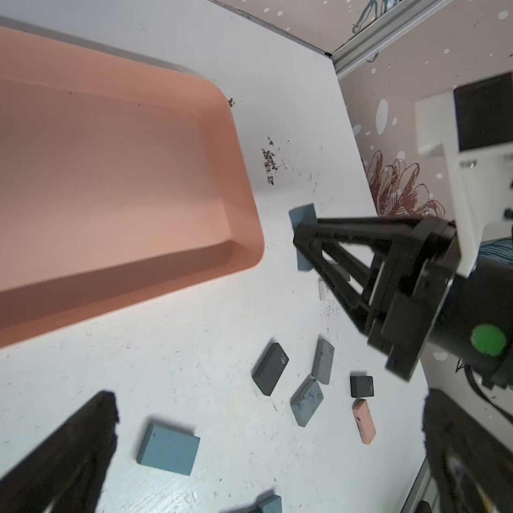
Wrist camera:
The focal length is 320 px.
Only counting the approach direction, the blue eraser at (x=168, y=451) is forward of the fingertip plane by 8 cm.
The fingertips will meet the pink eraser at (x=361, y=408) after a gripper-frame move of 13 cm right, 31 cm down and 21 cm forward.
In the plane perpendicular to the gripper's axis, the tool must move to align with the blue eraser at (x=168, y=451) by 8 cm left and 17 cm down.
